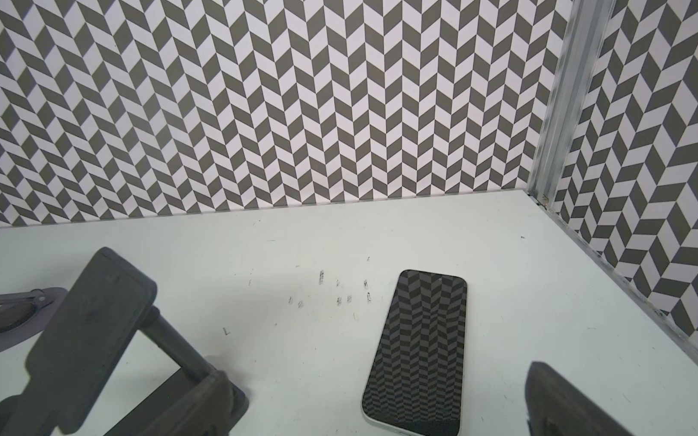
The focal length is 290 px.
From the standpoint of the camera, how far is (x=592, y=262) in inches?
13.23

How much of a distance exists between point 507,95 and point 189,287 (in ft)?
1.59

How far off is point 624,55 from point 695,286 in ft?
0.81

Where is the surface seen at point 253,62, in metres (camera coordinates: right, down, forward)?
(-0.128, -0.196, 0.393)

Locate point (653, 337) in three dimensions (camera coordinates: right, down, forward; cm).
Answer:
(27.7, 10.2, 25.3)

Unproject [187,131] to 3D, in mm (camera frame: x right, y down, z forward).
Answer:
(-240, -119, 434)

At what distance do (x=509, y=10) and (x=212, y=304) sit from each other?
489mm

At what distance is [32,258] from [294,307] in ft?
1.24

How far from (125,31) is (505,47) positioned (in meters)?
0.50

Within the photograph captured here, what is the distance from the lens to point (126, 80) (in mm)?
402

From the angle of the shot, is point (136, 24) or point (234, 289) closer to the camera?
point (234, 289)

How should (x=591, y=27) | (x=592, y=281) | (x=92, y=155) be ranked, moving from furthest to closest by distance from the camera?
1. (x=92, y=155)
2. (x=591, y=27)
3. (x=592, y=281)

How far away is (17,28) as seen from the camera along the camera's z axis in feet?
1.23

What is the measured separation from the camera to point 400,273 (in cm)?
32.6

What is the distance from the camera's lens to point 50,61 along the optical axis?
39.2 centimetres

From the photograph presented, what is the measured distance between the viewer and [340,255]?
36.9cm

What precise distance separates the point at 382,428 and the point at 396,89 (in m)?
0.38

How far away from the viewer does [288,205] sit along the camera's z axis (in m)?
0.49

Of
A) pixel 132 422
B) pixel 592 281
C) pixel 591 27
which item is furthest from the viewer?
pixel 591 27

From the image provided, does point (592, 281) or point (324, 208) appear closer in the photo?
point (592, 281)

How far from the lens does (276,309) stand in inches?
11.90

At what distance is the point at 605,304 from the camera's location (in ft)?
0.94

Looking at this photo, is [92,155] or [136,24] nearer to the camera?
[136,24]
